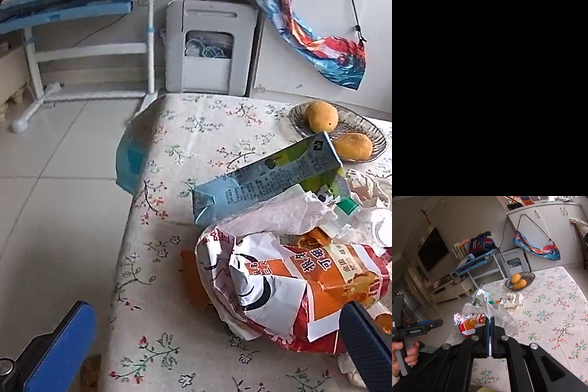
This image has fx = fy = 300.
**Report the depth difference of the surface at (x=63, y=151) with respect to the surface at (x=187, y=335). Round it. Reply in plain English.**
It's 87 centimeters farther away.

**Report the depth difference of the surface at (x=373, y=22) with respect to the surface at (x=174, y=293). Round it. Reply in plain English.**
It's 76 centimeters farther away.

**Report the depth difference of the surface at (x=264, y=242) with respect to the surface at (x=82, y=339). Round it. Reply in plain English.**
It's 12 centimeters farther away.

